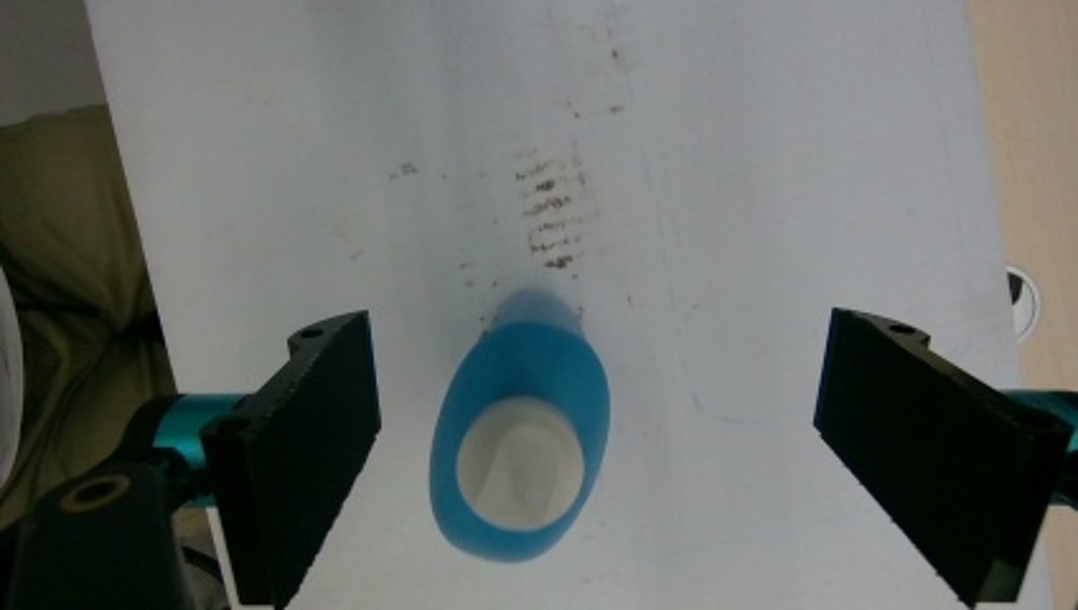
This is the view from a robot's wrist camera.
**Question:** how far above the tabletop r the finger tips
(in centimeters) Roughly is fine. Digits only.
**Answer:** 22

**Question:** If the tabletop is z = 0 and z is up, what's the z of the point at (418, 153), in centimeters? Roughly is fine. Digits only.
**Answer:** 0

